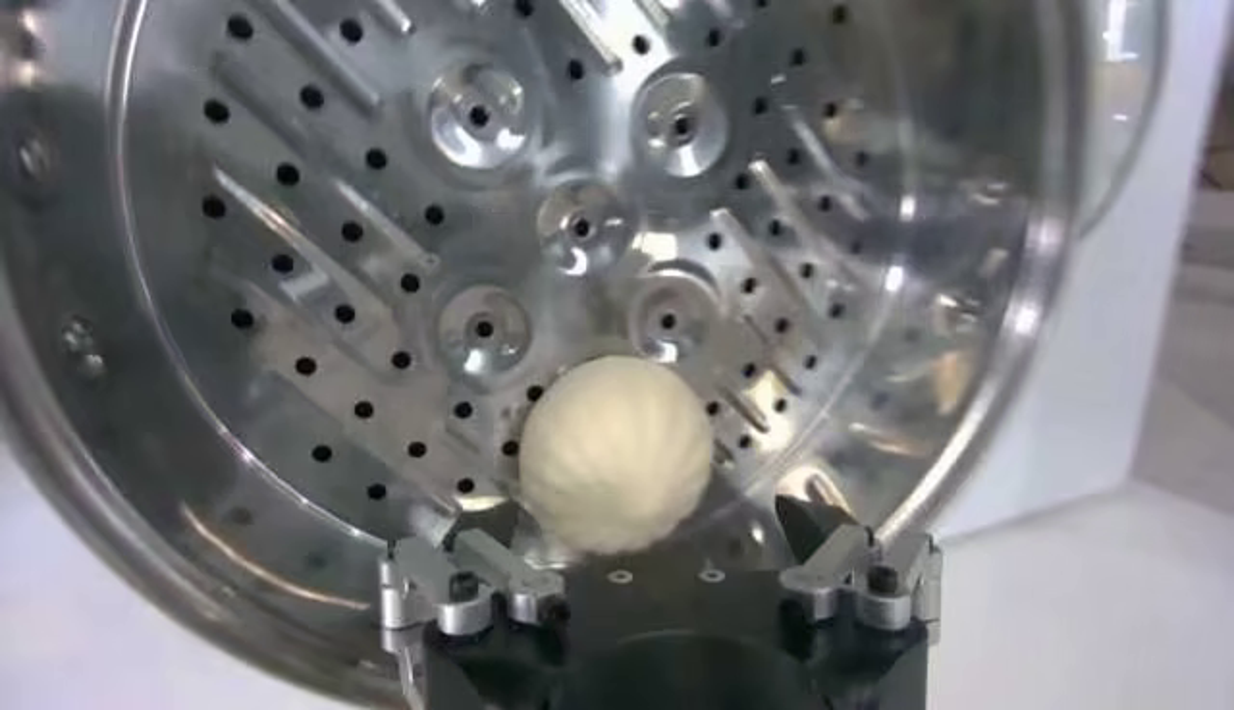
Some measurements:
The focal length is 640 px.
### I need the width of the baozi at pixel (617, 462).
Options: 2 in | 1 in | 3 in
3 in

